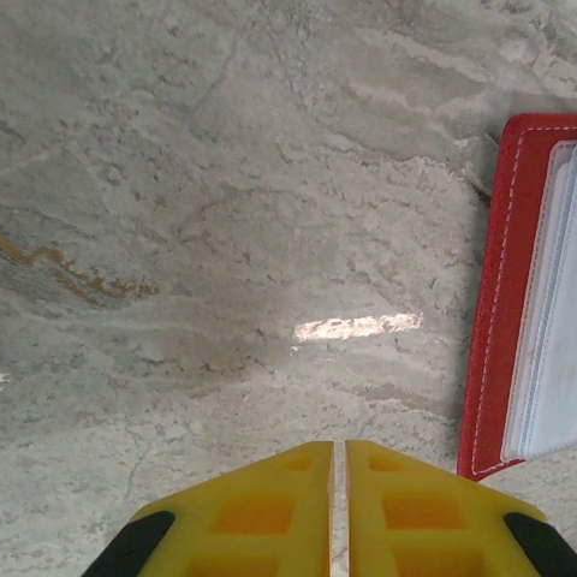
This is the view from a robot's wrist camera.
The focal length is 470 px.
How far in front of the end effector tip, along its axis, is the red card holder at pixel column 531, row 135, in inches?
1.7
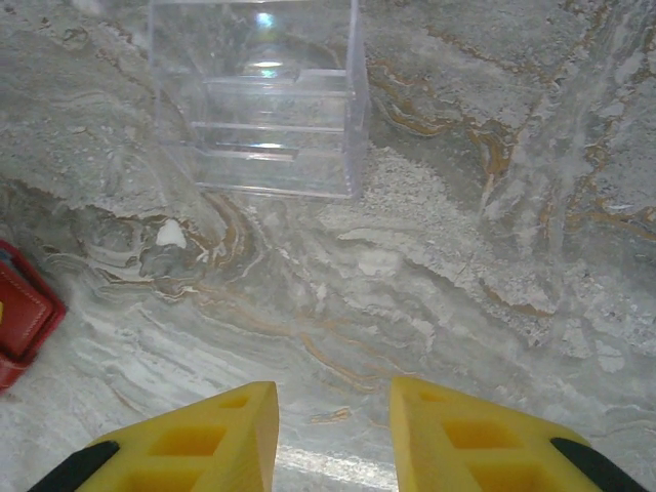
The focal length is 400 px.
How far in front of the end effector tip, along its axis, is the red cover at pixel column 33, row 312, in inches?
5.7
